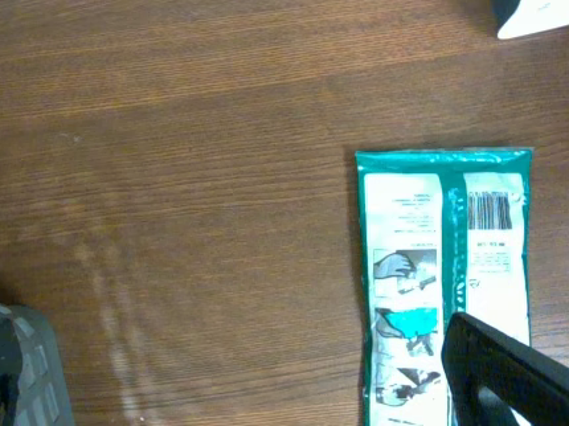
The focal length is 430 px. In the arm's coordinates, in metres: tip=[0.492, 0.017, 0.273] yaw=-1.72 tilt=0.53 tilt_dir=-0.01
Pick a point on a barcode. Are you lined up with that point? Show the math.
Barcode: at (487, 203)
Going straight down, the gripper lands at: (257, 248)
Gap right in the picture ~ 0.187 m
Gap up in the picture ~ 0.041 m
Picture right, in the arm's axes = (cos(yaw), sin(yaw)) = (cos(-1.72), sin(-1.72)) = (-0.149, -0.989)
Picture up, in the arm's axes = (-sin(yaw), cos(yaw)) = (0.989, -0.149)
Move = gap right * picture right + gap up * picture up = 0.187 * (-0.149, -0.989) + 0.041 * (0.989, -0.149) = (0.013, -0.191) m
Goal = tip + move = (0.492, 0.017) + (0.013, -0.191) = (0.505, -0.174) m
Length of the move = sqrt(0.013**2 + (-0.191)**2) = 0.191 m
Lined up (within 0.02 m)? 0.191 >= 0.02, so no
